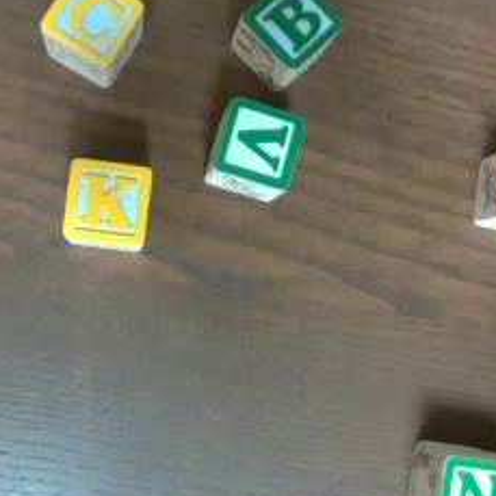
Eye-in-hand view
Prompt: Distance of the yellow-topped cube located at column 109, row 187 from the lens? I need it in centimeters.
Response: It's about 26.1 centimeters away.

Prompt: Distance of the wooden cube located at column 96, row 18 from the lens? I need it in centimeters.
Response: It's about 26.5 centimeters away.

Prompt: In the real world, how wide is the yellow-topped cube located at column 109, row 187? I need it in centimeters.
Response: roughly 2.9 centimeters

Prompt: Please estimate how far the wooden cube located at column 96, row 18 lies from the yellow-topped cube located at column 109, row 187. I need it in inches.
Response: Roughly 2.5 inches.

